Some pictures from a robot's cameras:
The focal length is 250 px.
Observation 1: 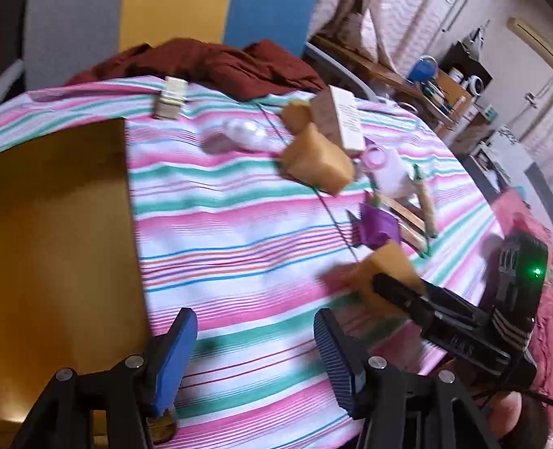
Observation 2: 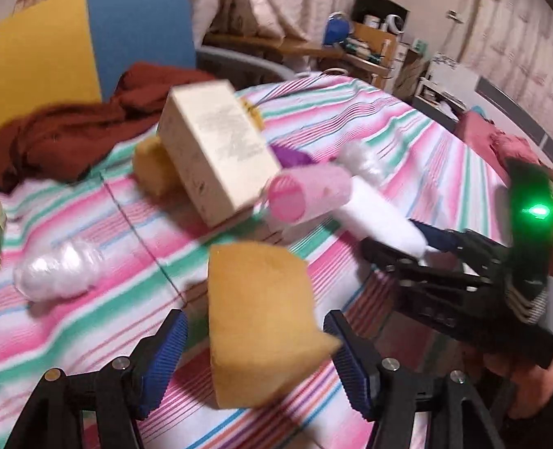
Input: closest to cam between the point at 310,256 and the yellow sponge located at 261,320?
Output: yellow sponge located at 261,320
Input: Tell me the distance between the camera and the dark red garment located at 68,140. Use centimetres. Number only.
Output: 18
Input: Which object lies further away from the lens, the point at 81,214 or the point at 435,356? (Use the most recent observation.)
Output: point at 81,214
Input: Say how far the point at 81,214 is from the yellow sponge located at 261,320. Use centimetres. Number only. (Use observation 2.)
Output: 19
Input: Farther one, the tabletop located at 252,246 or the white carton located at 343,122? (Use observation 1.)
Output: white carton
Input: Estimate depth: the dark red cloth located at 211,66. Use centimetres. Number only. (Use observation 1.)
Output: 34
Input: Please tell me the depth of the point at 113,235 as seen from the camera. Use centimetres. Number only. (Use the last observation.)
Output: 16
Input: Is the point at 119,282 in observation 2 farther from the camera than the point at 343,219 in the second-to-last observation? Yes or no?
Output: no
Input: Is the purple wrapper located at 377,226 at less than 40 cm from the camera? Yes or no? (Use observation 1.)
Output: yes
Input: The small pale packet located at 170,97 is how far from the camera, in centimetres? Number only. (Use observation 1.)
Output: 28
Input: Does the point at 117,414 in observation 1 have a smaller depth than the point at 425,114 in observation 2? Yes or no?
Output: yes
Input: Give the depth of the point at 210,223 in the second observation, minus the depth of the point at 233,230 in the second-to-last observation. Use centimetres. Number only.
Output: -5
